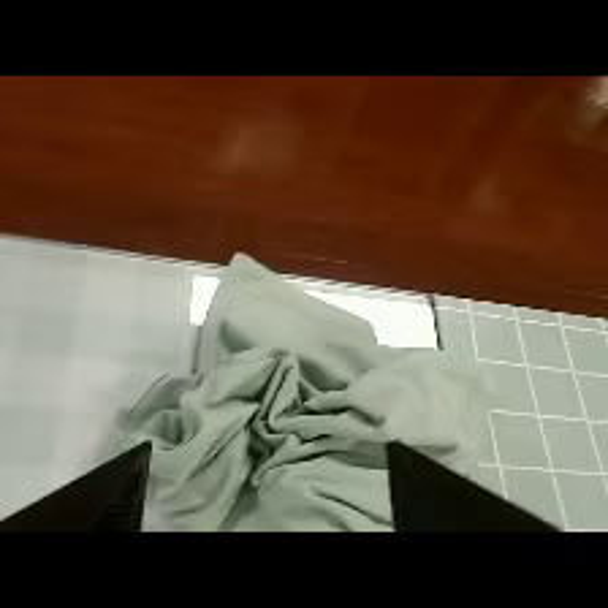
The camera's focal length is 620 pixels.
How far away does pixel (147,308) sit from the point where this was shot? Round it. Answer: 50 centimetres
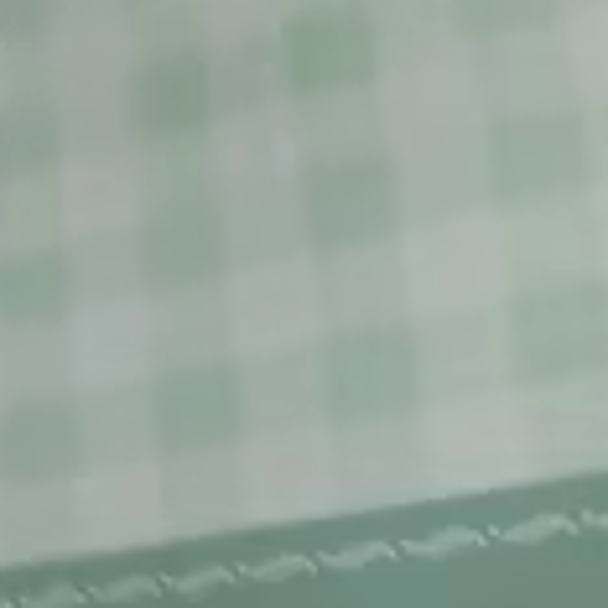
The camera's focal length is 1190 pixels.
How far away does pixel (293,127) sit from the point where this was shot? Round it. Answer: 55 centimetres
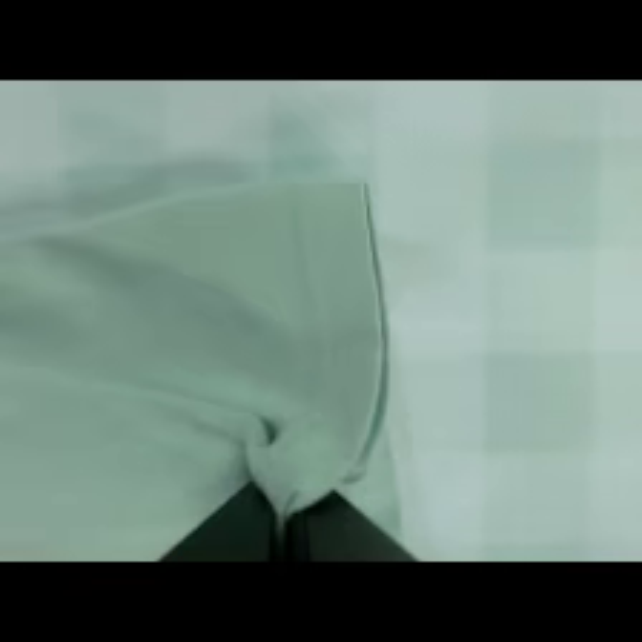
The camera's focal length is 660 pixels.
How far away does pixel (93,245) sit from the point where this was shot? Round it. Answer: 28 centimetres
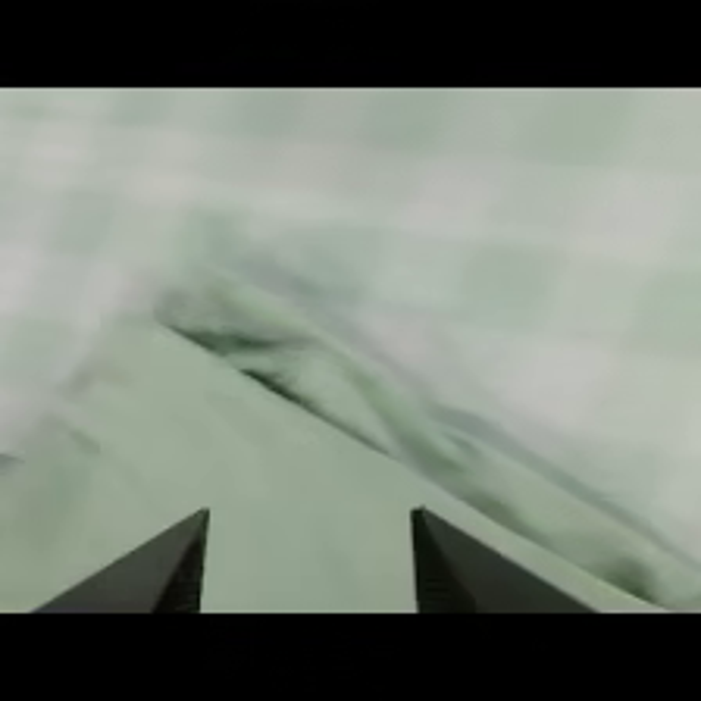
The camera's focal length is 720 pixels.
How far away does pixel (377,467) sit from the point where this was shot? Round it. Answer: 34 centimetres
